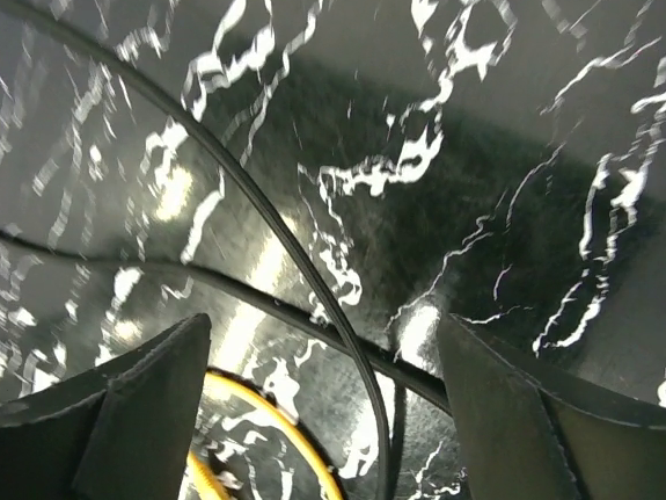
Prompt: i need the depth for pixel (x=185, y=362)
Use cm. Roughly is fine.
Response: Roughly 12 centimeters.

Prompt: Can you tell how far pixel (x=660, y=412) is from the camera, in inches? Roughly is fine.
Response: It's 3 inches away.

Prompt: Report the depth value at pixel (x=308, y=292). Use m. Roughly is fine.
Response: It's about 0.24 meters away.

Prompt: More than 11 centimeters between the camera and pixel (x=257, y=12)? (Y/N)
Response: Y.

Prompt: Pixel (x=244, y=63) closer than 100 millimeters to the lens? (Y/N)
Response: N.

